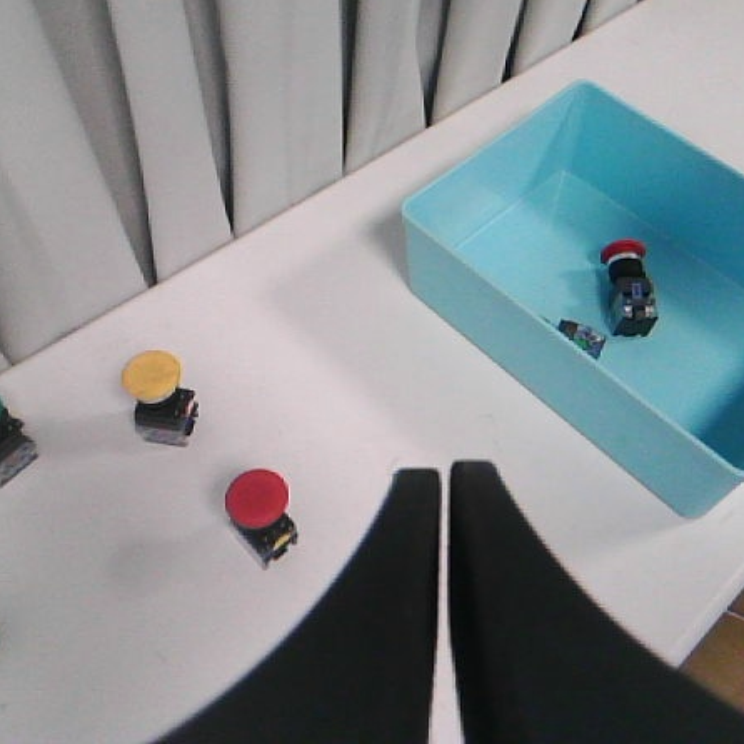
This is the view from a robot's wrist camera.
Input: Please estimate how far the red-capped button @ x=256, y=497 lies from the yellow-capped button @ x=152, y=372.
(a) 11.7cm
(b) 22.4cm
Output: a
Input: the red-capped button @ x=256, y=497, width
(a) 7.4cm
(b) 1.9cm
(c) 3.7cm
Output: c
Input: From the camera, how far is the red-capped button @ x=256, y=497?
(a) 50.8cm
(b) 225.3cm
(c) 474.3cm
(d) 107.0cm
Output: a
